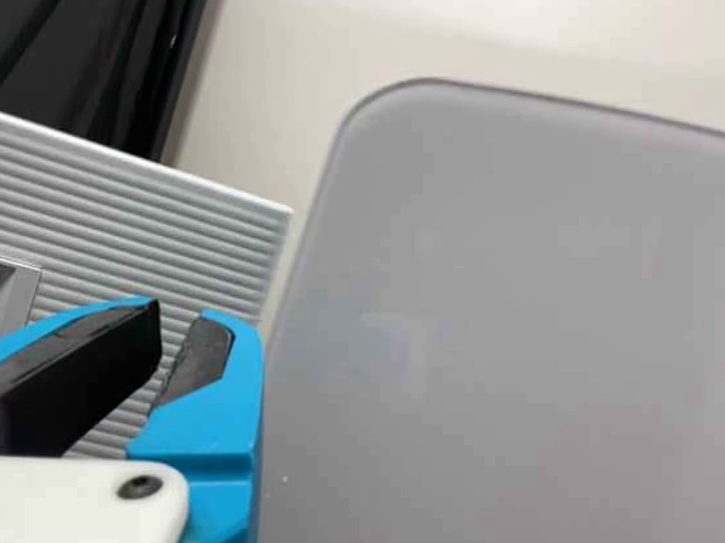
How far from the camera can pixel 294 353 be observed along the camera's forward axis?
25.5cm

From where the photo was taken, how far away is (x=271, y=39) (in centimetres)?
95.7

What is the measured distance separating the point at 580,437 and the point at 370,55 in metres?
0.78

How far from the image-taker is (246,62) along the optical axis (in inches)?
38.18

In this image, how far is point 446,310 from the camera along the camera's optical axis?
0.800 feet

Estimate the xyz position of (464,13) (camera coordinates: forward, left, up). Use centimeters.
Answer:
(85.8, -14.6, 37.1)

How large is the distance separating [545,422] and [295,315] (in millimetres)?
111

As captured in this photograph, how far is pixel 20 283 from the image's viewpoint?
359 millimetres

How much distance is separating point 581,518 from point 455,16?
78.8cm

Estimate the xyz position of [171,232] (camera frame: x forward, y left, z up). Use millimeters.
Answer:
(363, 118, 24)

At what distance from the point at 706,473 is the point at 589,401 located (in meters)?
0.05

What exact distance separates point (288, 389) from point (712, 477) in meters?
0.17

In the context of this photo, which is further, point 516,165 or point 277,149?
point 277,149

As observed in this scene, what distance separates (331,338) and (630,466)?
12.6cm

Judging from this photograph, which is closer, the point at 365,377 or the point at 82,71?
the point at 365,377

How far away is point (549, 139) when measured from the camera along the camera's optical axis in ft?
0.80

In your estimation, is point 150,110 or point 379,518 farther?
point 150,110

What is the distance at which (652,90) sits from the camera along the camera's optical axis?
0.78 meters

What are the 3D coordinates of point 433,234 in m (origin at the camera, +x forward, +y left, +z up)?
(0.248, -0.030, 0.016)

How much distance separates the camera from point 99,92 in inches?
38.63

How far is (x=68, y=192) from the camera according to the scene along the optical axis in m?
0.36
